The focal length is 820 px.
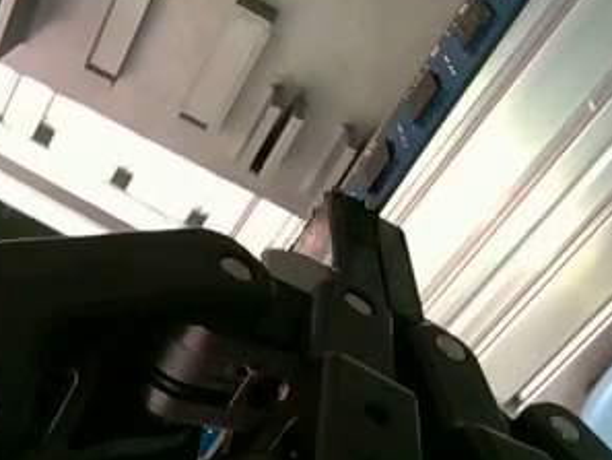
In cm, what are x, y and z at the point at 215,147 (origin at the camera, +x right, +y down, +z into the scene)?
(-4.0, -3.6, 36.9)

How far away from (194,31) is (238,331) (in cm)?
25.7

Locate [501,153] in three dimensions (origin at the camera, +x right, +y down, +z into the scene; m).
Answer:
(0.088, -0.034, 0.375)

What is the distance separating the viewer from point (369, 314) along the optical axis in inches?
4.90

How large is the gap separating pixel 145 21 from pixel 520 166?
6.94 inches

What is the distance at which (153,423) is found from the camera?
10.8cm

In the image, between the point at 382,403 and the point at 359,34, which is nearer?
the point at 382,403

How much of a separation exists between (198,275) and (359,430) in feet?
0.104

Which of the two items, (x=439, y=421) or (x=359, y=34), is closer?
(x=439, y=421)

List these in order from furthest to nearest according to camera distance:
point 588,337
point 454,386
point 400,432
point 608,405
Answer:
1. point 588,337
2. point 608,405
3. point 454,386
4. point 400,432

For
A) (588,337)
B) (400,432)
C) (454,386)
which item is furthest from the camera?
(588,337)

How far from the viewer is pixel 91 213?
0.395m

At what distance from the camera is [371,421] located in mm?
94

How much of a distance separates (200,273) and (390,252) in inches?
2.13

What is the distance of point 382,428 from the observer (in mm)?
94

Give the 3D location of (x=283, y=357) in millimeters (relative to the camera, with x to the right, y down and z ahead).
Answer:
(-3, 18, 113)

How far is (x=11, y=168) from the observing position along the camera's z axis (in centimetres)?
38.8

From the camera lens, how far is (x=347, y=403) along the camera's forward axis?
95mm

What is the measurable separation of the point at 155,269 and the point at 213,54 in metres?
0.249

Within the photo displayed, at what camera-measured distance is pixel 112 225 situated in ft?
1.299

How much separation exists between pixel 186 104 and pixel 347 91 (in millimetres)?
69

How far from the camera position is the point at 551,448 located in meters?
0.119

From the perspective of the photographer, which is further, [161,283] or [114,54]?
[114,54]
